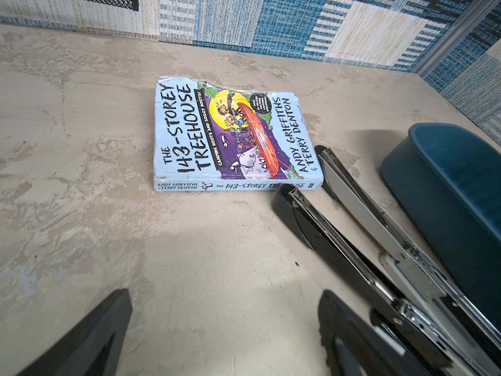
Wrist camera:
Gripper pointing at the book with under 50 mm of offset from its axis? yes
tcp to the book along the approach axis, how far about 178 mm
